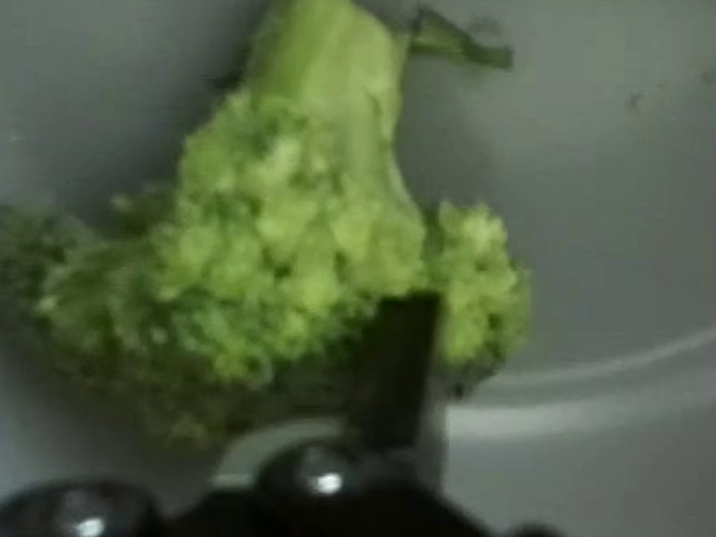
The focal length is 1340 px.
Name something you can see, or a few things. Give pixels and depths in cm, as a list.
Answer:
- broccoli floret [265, 231]: 16.3 cm

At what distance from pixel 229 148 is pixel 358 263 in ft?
0.068

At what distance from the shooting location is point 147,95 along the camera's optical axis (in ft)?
0.653

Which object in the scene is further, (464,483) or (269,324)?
(464,483)

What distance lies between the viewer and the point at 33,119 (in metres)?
0.195

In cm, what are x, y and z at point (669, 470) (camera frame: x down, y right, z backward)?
(3.0, 4.6, -19.6)

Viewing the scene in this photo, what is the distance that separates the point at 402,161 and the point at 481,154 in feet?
0.040

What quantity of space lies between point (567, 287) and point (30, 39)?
0.286ft

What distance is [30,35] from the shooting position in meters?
0.193

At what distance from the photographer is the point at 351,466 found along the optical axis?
0.118m

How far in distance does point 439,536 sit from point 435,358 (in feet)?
0.135

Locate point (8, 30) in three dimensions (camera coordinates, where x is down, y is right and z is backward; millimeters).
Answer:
(-33, -48, -192)

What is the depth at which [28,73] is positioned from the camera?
7.65 inches

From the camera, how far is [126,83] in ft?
0.650

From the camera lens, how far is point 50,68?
19.5 centimetres

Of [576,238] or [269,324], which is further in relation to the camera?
[576,238]

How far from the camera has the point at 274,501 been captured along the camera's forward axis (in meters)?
0.115
